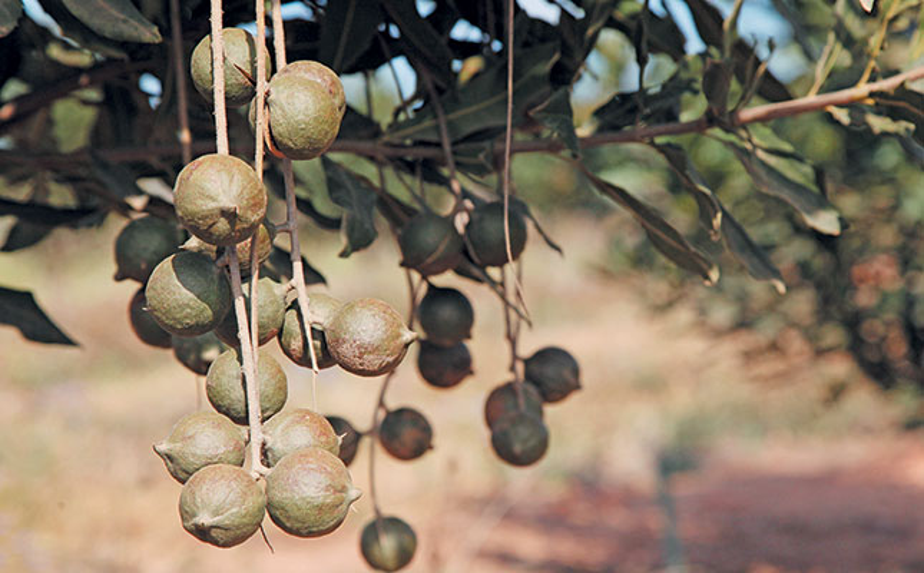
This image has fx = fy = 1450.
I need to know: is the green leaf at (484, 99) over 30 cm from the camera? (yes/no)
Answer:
Yes.
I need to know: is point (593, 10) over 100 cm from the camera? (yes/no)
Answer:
No.
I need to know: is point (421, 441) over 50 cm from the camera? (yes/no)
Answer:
Yes.
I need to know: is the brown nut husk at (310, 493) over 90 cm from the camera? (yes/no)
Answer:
No.
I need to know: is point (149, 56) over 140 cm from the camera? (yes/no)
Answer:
No.
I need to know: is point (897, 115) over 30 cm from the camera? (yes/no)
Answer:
Yes.
